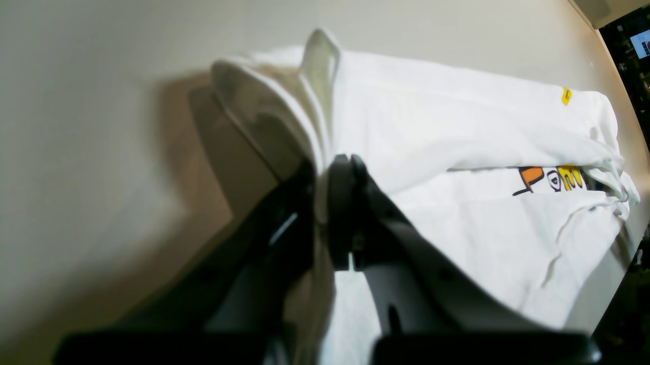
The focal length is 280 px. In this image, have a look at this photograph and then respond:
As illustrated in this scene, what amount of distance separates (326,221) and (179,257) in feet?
0.210

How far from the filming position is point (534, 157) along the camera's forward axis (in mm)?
251

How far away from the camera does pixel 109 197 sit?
0.345 feet

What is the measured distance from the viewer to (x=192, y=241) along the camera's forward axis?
0.116 metres

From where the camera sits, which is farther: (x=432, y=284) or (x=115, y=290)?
(x=115, y=290)

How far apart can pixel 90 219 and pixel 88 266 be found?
0.055ft

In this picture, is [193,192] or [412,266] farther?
[193,192]

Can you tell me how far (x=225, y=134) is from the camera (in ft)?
0.425

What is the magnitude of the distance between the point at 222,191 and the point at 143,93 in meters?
0.054

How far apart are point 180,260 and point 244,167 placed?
0.048m

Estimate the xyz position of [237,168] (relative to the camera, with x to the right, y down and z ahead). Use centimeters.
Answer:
(-4.4, -0.8, 13.0)

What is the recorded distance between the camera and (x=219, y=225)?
122 millimetres

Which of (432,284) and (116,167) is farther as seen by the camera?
(116,167)

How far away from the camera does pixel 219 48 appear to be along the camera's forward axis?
0.463ft

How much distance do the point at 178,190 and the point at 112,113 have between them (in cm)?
4.0

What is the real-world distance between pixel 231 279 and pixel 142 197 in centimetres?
7.4

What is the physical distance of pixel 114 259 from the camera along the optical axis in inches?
4.01

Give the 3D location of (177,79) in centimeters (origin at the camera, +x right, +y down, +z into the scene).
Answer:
(-7.1, -4.9, 12.7)

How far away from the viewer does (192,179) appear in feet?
0.398

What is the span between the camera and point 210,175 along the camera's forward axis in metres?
0.125

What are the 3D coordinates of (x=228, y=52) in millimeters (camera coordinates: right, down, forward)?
(-53, -69, 143)
